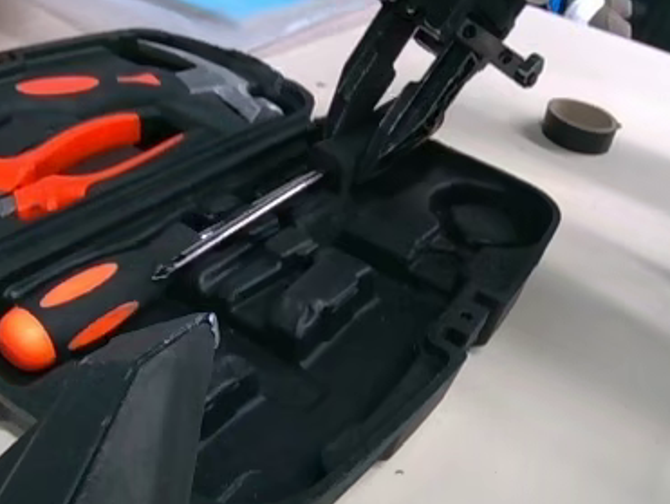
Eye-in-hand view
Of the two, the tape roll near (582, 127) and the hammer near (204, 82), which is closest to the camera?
the hammer
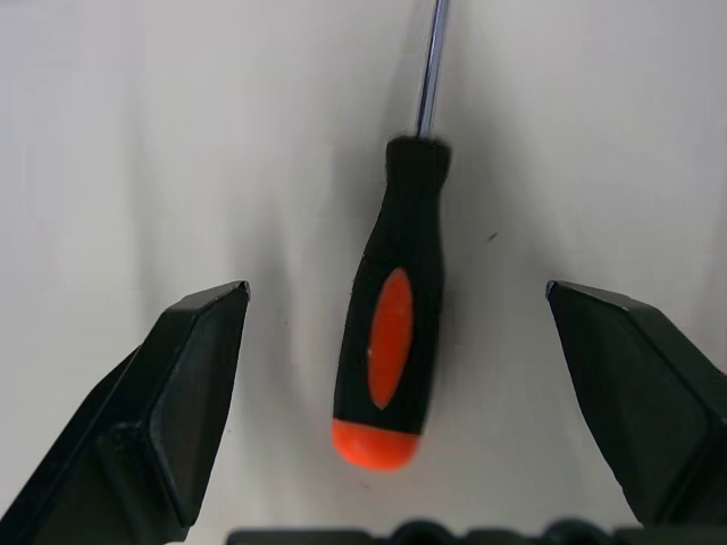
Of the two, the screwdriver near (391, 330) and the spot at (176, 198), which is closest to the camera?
the screwdriver near (391, 330)
